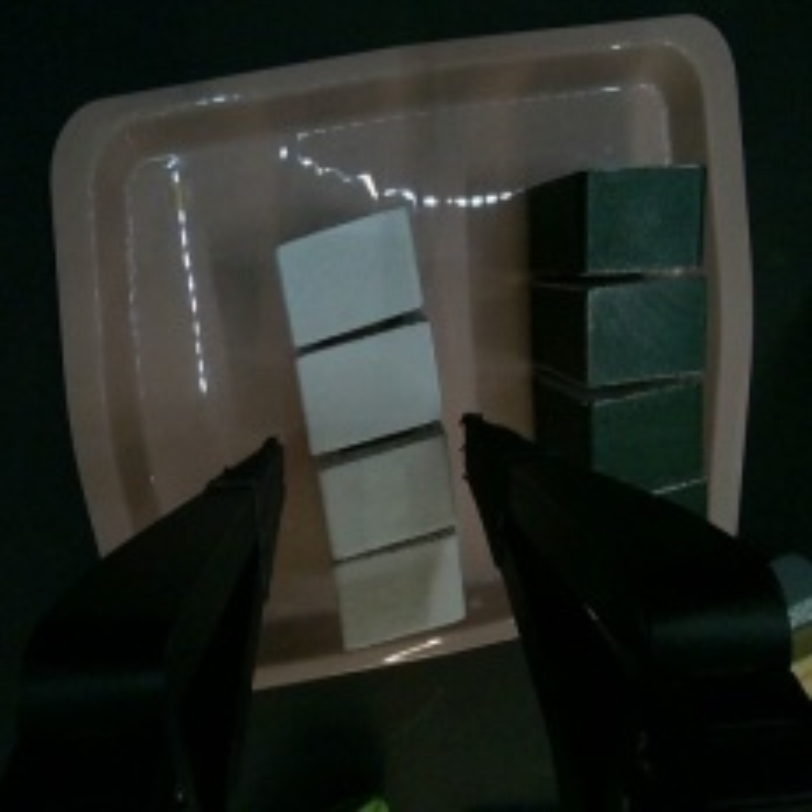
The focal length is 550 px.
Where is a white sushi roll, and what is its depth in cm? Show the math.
Location: (365, 425)
Edge pixels: (306, 406), (434, 370)
Apparent span = sqrt((434 - 306)^2 + (406 - 370)^2) = 133 px
Real span ≈ 3.3 cm
Distance from the camera = focal length * real span / apparent span = 550 * 3.3 / 133 = 13.6 cm
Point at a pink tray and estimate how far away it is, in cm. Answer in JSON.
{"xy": [134, 341], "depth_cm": 17.1}
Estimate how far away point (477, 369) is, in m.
0.179
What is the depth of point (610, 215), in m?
0.141
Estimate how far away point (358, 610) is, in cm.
14.9
